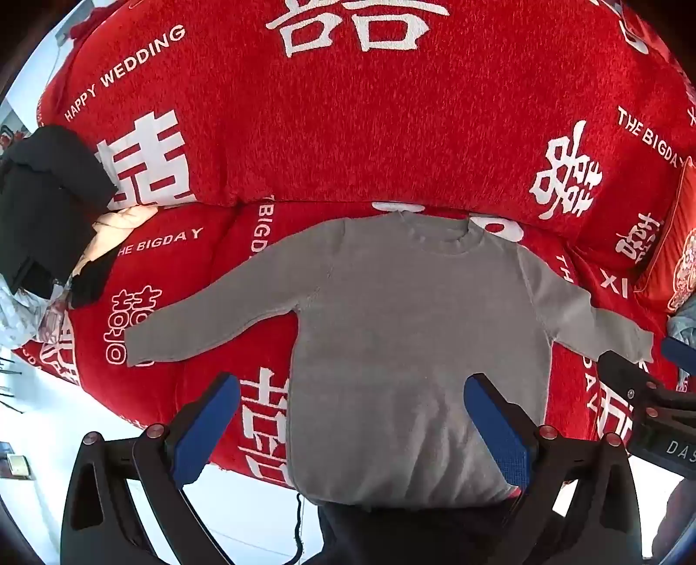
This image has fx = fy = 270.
Of the spot at x=229, y=494 and the spot at x=118, y=306, the lower depth value goes to the spot at x=118, y=306.
The camera sees the spot at x=301, y=251 at a depth of 45.5 cm.
Seen from the camera, the spot at x=499, y=368 lies at a depth of 35.1 cm.
Between the spot at x=229, y=494 and the spot at x=301, y=251, the distance is 99.6 cm.
In camera coordinates, the spot at x=466, y=341 has a depth of 37.2 cm.
A straight line from the spot at x=499, y=368 to the spot at x=118, y=306 would be 74.8 cm long.
